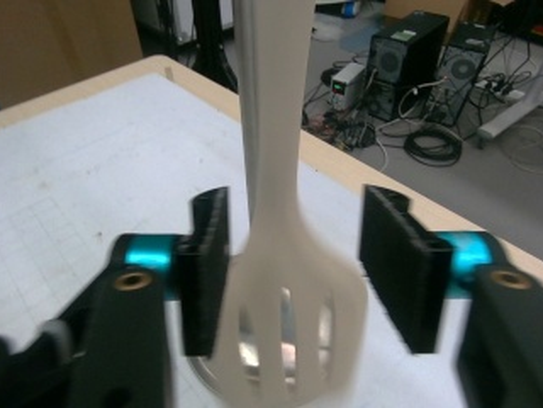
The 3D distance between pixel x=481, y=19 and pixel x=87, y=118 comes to 2.44m.
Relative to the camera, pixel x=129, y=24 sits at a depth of 1.81m.
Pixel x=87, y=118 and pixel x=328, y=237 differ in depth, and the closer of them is pixel x=328, y=237.
